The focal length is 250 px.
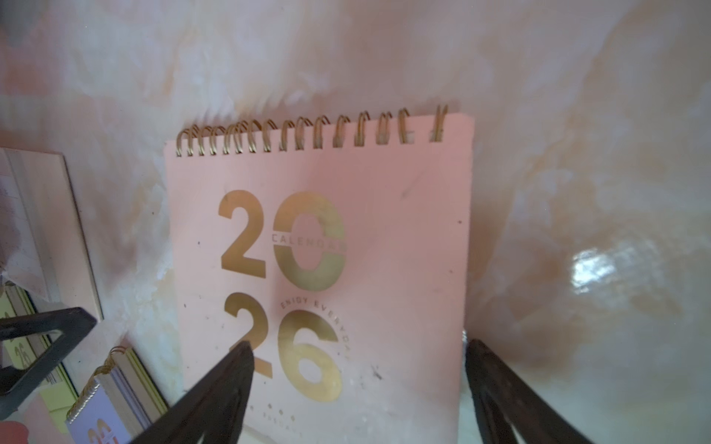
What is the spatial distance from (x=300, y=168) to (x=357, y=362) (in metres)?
0.07

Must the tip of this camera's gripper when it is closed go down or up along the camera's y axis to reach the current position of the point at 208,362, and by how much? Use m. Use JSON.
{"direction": "down", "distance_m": 0.029}

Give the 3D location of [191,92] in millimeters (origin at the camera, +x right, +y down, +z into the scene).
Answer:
(-88, -62, 133)

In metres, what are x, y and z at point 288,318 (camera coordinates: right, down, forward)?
(-0.030, 0.042, 0.109)

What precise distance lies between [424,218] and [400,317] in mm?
33

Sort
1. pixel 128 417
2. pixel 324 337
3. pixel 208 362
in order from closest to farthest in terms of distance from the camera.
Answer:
1. pixel 324 337
2. pixel 208 362
3. pixel 128 417

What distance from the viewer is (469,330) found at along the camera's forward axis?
0.10 meters

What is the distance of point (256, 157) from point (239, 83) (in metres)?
0.04

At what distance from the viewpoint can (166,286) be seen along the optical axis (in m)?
0.18

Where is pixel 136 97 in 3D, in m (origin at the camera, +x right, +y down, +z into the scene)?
(-0.136, -0.068, 0.153)

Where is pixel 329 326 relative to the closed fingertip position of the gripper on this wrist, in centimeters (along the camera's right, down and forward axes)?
(-1.1, -0.9, 0.5)

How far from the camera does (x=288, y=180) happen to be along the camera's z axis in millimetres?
100

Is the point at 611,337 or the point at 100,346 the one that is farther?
the point at 100,346

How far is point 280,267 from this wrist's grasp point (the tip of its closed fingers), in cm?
4.6

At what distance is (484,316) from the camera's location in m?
0.10

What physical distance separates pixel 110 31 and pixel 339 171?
0.587 feet

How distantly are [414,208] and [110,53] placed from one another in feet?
0.69

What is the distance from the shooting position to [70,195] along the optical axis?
0.705ft

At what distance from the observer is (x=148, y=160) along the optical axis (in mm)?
161

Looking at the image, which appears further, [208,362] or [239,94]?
[208,362]

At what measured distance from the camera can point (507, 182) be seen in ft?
0.27

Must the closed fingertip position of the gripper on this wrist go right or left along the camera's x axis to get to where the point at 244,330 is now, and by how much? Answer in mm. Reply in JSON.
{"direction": "left", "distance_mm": 57}

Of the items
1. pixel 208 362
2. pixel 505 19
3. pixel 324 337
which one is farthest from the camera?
pixel 208 362

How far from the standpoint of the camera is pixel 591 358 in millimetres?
84

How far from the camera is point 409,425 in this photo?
0.09 metres

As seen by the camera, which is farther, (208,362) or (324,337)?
(208,362)

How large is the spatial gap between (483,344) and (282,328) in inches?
3.29
